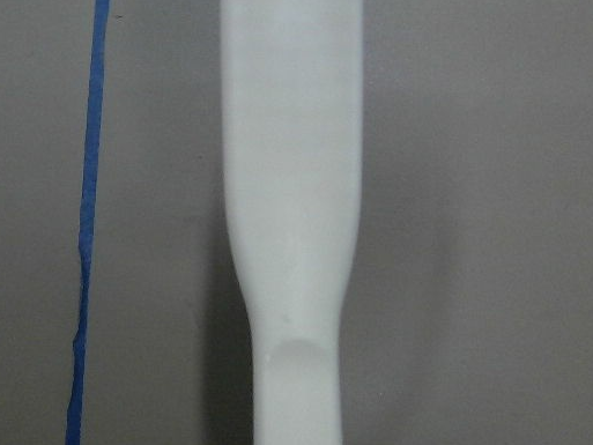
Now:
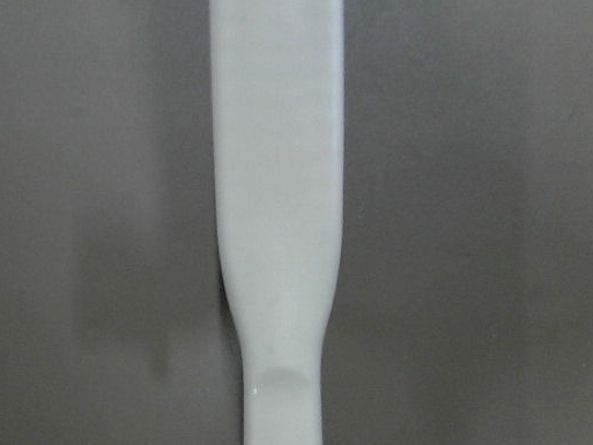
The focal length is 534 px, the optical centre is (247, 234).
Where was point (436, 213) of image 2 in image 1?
[487, 264]
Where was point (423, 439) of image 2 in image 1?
[480, 407]
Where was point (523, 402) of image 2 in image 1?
[542, 383]
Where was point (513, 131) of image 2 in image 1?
[534, 215]
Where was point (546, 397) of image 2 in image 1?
[556, 380]
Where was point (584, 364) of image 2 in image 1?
[579, 360]
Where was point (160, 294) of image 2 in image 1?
hidden
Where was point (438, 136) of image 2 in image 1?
[488, 217]
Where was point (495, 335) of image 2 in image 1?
[524, 341]
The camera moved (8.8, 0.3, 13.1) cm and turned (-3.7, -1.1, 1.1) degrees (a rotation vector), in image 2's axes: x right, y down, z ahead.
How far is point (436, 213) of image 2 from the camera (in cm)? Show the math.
In image 1: (487, 264)
Lens distortion: small
Without the rotation = (487, 264) rotated by (3.7, 1.1, -1.1) degrees = (499, 225)
Shift in x = 499 - 436 = 63 px
Pixels from centre = 499 - 247 = 252 px
Depth = (focal length · move right - pixels from centre · move ahead) / shift = (534 · 8.8 - 252 · 13.1) / 63 = (4699.2 - 3301.2) / 63 = 1398 / 63 = 22.2 cm
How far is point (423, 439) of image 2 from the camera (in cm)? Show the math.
In image 1: (480, 407)
Lens distortion: small
Without the rotation = (480, 407) rotated by (3.7, 1.1, -1.1) degrees = (491, 366)
Shift in y = 366 - 439 = -73 px
Pixels from centre = 366 - 234 = 132 px
Depth = (focal length · move down - pixels from centre · move ahead) / shift = (534 · 0.3 - 132 · 13.1) / (-73) = (160.2 - 1729.2) / (-73) = -1569 / (-73) = 21.5 cm
